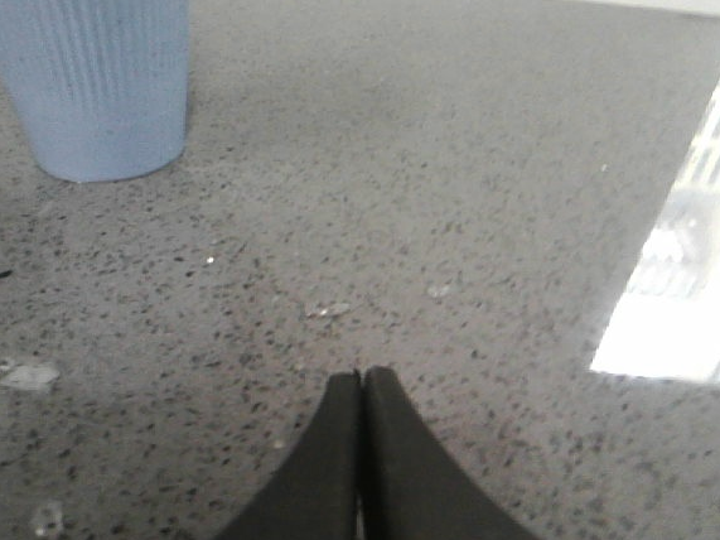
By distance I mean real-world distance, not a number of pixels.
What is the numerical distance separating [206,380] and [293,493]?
95 mm

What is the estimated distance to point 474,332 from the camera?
0.620ft

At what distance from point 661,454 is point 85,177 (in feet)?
0.686

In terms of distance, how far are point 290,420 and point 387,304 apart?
0.174 ft

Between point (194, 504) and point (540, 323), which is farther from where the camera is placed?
point (540, 323)

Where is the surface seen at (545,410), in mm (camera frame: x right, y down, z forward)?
(50, 38, 168)

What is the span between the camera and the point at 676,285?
8.55 inches

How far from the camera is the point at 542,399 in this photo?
171mm

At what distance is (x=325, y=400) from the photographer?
0.101 meters

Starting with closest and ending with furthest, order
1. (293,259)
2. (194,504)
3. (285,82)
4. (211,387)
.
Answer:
(194,504), (211,387), (293,259), (285,82)

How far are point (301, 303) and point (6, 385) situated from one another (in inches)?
3.15

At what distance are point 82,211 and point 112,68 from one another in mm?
50

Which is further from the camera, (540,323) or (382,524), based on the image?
(540,323)

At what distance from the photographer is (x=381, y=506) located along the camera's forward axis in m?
0.079

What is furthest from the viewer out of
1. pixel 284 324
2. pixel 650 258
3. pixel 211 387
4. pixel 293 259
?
pixel 650 258

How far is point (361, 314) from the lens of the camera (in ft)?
0.623

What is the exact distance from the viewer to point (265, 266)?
0.203 meters

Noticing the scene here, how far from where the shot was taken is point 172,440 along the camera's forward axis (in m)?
0.150

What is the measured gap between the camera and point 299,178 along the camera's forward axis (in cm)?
24.9

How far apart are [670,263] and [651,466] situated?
9.6 cm

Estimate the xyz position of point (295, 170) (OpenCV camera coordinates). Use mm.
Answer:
(-27, -41, 254)

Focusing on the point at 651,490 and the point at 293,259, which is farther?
the point at 293,259

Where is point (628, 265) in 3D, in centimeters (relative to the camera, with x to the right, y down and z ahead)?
(9.7, -0.2, 22.4)
